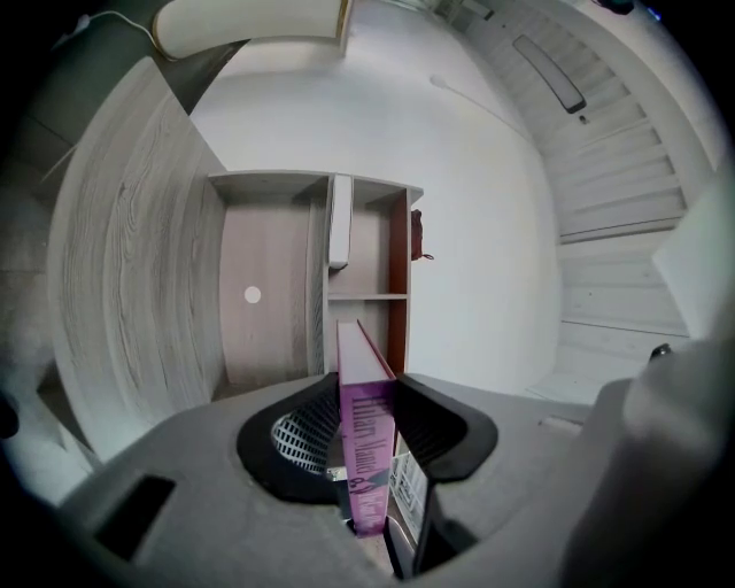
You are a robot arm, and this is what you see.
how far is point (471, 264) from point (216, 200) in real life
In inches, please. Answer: 36.9 inches.
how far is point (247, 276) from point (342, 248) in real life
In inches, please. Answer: 12.5 inches.
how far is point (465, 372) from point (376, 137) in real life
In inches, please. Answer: 42.1 inches.
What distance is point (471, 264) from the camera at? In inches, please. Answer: 26.4 inches.
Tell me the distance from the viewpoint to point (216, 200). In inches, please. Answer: 14.5 inches.
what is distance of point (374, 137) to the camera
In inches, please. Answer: 21.5 inches.
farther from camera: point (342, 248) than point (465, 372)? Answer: Nope.
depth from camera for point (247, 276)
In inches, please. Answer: 17.9 inches.
